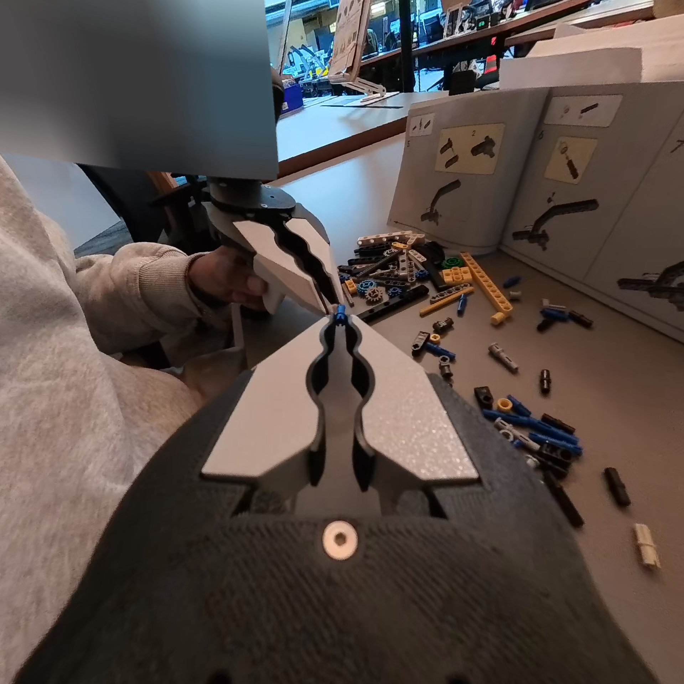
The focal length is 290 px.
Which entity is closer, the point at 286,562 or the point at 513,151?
the point at 286,562

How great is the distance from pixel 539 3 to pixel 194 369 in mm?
3743

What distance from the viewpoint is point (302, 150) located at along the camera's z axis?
778 mm

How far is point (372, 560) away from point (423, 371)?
59 millimetres

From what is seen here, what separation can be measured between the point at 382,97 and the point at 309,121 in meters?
0.302

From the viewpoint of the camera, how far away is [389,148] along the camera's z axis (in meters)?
0.692

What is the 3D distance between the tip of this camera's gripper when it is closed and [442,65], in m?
3.158

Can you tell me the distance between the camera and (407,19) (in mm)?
1267

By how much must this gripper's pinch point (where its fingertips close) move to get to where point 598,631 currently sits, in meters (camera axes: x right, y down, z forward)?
(0.039, 0.058, -0.109)

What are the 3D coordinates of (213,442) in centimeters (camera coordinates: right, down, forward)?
(-3.2, 2.5, 7.1)

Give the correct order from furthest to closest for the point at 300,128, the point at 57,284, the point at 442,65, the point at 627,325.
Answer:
the point at 442,65 → the point at 300,128 → the point at 57,284 → the point at 627,325

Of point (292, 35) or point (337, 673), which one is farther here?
point (292, 35)

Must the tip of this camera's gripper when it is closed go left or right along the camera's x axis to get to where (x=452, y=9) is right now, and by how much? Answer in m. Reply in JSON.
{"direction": "right", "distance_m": 0.786}

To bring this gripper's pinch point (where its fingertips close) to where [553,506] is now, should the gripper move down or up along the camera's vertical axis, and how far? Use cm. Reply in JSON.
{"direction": "down", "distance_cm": 4.8}

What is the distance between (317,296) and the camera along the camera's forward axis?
19.3 centimetres

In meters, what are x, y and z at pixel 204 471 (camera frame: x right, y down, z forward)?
(-0.031, 0.029, 0.065)

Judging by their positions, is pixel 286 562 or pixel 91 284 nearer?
pixel 286 562

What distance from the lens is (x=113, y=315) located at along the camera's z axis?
316mm

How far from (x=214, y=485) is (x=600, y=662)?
6.8 cm

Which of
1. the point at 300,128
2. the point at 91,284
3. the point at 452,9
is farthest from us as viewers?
the point at 452,9

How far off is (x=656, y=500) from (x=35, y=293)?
0.390m

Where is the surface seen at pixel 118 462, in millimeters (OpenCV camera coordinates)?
(-123, 67, 159)

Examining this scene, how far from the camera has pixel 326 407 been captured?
0.214m

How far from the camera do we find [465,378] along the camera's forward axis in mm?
203

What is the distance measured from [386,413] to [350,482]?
0.371 feet

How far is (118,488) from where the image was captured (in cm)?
14.6

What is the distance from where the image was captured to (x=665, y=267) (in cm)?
18.1
